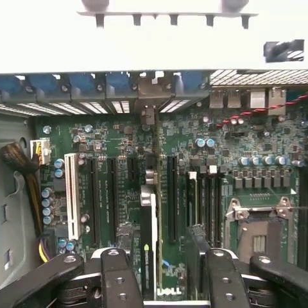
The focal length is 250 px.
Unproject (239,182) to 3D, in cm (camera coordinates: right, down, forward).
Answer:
(8.9, 3.0, 26.6)

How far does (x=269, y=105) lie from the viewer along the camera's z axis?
240 millimetres

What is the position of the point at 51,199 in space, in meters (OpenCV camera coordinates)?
(-0.105, 0.046, 0.254)

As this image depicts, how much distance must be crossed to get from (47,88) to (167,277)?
228 mm

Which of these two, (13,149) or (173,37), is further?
(13,149)

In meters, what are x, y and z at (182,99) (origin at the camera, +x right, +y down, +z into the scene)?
(0.018, -0.035, 0.160)

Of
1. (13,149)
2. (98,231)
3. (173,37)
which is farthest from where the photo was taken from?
(98,231)

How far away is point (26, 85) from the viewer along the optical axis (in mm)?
142

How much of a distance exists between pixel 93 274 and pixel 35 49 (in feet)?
0.308

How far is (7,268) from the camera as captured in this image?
19.8cm

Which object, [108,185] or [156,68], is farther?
[108,185]

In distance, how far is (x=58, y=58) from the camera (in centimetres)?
10.6

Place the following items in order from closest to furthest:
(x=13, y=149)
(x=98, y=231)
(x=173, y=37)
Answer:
1. (x=173, y=37)
2. (x=13, y=149)
3. (x=98, y=231)

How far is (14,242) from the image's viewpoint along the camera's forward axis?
21.1 cm

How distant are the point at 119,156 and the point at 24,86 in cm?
12.9

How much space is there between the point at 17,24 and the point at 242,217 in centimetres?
25.4

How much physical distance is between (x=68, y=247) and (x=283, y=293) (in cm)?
21.8

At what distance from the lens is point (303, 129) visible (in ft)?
0.900

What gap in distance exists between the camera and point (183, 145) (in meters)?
0.264

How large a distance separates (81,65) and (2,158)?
121mm

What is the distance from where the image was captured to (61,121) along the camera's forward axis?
0.252m

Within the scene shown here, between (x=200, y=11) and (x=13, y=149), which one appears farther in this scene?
(x=200, y=11)

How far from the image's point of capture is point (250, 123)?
0.268 m
